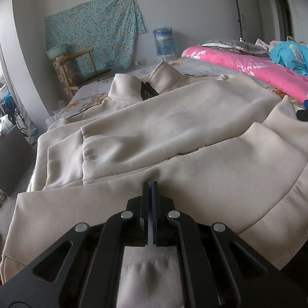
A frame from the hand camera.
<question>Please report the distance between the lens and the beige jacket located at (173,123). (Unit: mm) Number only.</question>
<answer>196</answer>
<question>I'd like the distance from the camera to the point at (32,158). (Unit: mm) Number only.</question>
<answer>1058</answer>
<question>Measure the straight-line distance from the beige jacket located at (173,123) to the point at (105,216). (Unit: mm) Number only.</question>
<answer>144</answer>
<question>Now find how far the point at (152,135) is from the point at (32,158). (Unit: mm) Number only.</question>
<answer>1471</answer>
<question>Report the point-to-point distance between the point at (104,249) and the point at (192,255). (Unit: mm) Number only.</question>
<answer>38</answer>
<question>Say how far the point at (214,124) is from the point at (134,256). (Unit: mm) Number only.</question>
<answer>166</answer>
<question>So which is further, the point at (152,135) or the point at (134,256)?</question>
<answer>point at (152,135)</answer>
